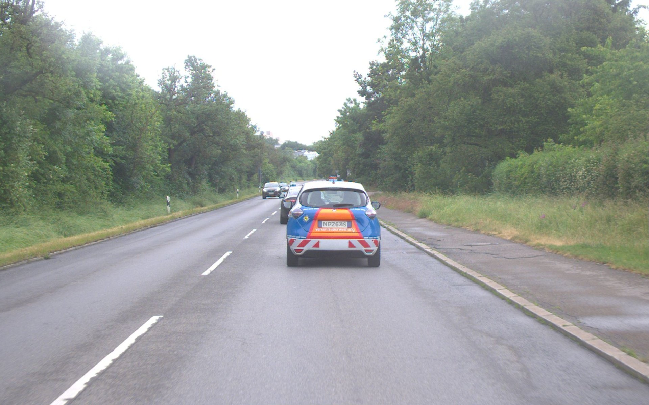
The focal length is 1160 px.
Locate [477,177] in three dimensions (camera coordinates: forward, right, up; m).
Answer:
(57.87, 7.77, 1.04)

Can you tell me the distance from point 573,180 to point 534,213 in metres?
2.14

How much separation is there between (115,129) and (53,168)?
514 inches

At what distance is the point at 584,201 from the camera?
32.6 metres

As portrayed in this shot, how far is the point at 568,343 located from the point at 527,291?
4.32 meters

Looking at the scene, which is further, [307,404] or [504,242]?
[504,242]

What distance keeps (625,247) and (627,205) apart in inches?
315

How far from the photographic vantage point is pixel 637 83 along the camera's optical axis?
3709 cm

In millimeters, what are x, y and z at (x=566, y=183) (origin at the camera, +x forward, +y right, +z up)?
(38225, 8061, 489)

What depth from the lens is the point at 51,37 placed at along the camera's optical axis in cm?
3483

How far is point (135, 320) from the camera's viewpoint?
42.1ft

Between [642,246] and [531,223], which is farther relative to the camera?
[531,223]

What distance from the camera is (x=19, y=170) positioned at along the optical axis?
119 ft

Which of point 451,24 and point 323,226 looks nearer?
point 323,226

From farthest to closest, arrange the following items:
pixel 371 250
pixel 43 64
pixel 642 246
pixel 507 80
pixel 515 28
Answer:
1. pixel 515 28
2. pixel 507 80
3. pixel 43 64
4. pixel 642 246
5. pixel 371 250

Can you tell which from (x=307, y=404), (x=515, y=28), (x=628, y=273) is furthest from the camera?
(x=515, y=28)

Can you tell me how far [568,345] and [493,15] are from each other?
51658 millimetres

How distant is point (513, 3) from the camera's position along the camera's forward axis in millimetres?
62716

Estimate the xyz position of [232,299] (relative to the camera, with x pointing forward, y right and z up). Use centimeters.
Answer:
(1504, -116, -130)

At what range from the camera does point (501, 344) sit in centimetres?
1092

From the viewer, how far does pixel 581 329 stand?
11614 mm

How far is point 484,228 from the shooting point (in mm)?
32634

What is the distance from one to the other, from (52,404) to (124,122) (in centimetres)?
5262
